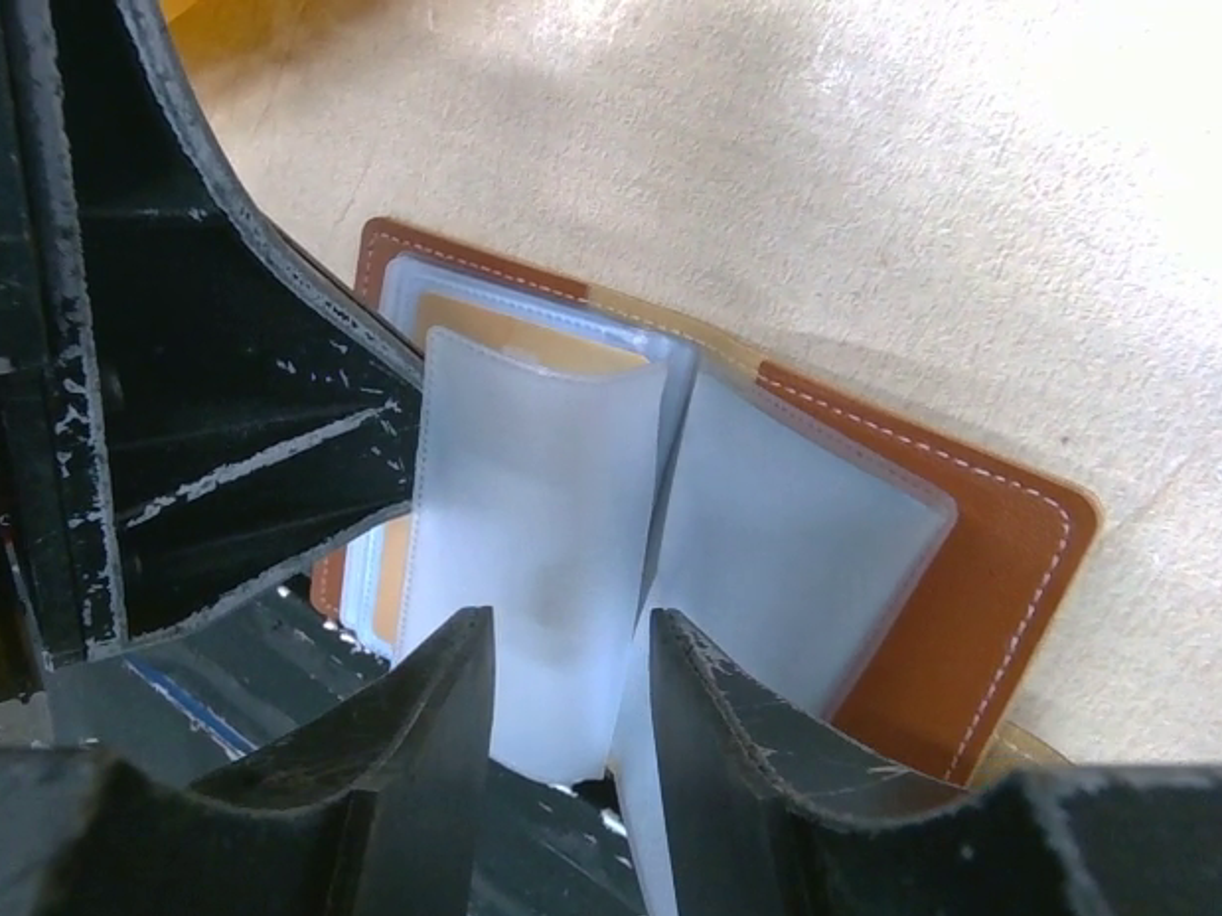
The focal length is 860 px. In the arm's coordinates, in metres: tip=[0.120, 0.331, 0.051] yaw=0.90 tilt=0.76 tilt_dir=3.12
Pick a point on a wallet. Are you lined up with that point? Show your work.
Wallet: pixel (658, 472)
Spot straight below the gripper: (640, 586)
Gap right in the picture ≈ 0.003 m
Gap up in the picture ≈ 0.023 m
Picture right, in the arm's axes = (cos(yaw), sin(yaw)) = (cos(0.90), sin(0.90)) = (0.622, 0.783)
Picture up, in the arm's axes = (-sin(yaw), cos(yaw)) = (-0.783, 0.622)
Move = gap right × picture right + gap up × picture up = 0.003 × (0.622, 0.783) + 0.023 × (-0.783, 0.622) = (-0.016, 0.017) m
Goal = tip + move = (0.120, 0.331) + (-0.016, 0.017) = (0.104, 0.348) m
Distance to move = √((-0.016)² + 0.017²) = 0.023 m
Lined up (within 0.02 m)? 0.023 ≥ 0.02, so no
